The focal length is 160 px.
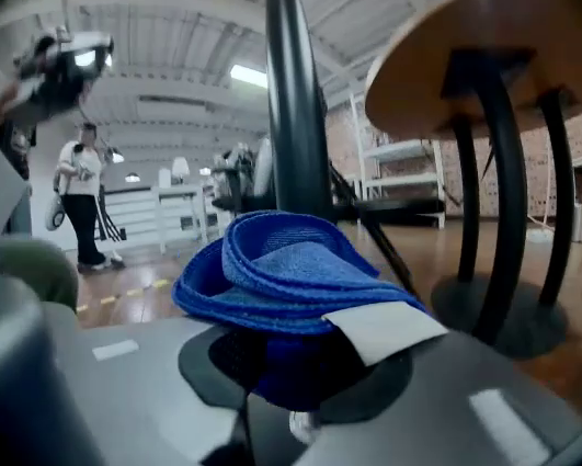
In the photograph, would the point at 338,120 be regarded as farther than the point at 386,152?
Yes

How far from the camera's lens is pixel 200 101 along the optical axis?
8.034 ft

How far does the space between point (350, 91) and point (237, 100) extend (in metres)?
2.24

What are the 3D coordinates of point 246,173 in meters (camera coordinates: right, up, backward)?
(-0.291, 0.376, -1.007)

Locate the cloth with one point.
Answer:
(281, 271)

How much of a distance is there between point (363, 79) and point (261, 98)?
216.9 cm

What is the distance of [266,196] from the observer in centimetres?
102.7

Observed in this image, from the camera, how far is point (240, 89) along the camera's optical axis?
2.59 metres

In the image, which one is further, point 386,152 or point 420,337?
point 386,152

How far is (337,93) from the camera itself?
7.823ft

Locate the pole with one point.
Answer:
(296,106)

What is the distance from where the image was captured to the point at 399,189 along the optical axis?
2.06 m

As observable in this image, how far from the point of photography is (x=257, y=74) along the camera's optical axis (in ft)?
5.61

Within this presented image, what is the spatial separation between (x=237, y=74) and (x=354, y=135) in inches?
80.53

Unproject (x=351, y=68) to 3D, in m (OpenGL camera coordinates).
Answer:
(0.937, 2.613, -1.820)

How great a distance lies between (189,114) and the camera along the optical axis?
2.70 metres

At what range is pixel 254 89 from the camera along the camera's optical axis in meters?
2.65

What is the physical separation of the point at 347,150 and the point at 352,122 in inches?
19.87

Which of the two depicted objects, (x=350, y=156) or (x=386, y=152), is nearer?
(x=386, y=152)
